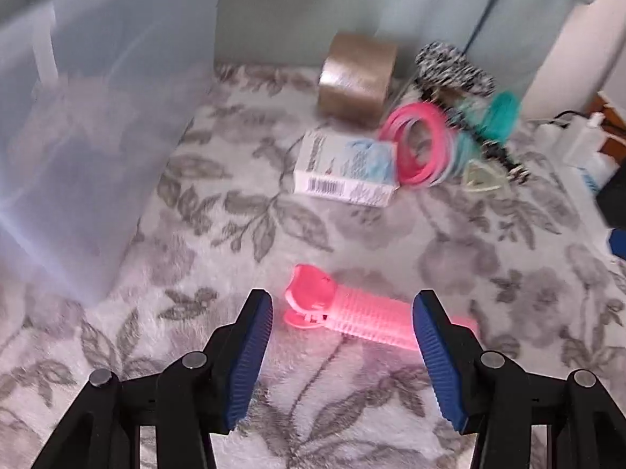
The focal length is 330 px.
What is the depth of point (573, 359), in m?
0.187
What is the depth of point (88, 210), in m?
0.144
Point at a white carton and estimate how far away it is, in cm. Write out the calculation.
Position in the image: (341, 171)
Opposite edges: (297, 158), (395, 177)
Apparent size = sqrt((395 - 297)^2 + (177 - 158)^2) = 100 px
Actual size: about 7.8 cm
Distance from the camera = focal length * actual size / apparent size = 330 * 7.8 / 100 = 25.7 cm
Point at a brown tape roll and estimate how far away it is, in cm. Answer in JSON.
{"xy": [354, 80], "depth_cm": 28.0}
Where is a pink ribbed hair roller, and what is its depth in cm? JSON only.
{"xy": [363, 314], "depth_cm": 16.6}
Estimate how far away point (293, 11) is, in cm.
30.8
